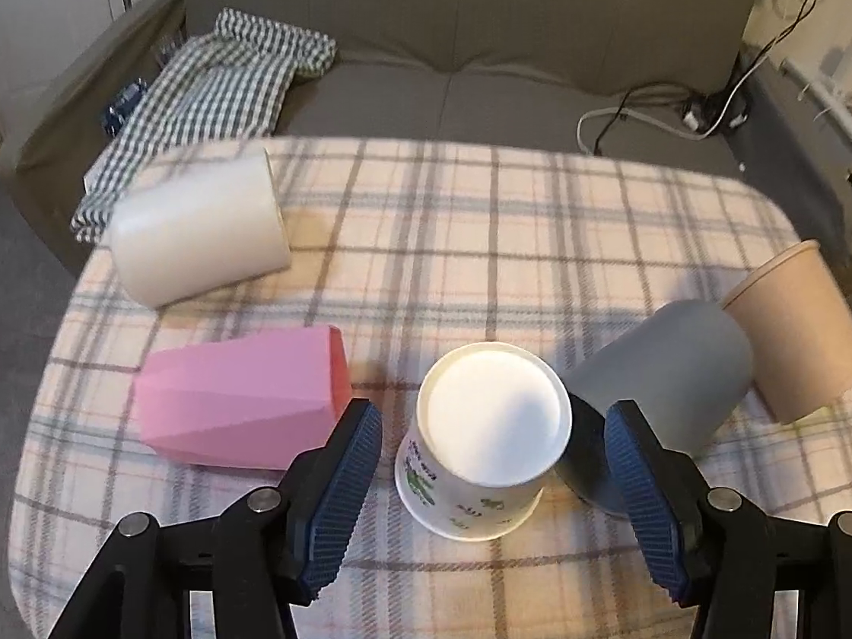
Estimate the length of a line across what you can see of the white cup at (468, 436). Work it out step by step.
True size ≈ 4.7 cm
Endpoints: (416, 418), (552, 467)
Apparent size = √((552 − 416)² + (467 − 418)²) = 145 px
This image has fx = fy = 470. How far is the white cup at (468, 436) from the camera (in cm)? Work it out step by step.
Depth = focal length × true size / apparent size = 470 × 4.7 / 145 = 15.2 cm
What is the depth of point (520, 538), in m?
0.199
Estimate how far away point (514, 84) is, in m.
0.828
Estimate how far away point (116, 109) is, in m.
0.566
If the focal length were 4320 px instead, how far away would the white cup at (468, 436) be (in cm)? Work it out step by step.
Depth = focal length × true size / apparent size = 4320 × 4.7 / 145 = 140.0 cm
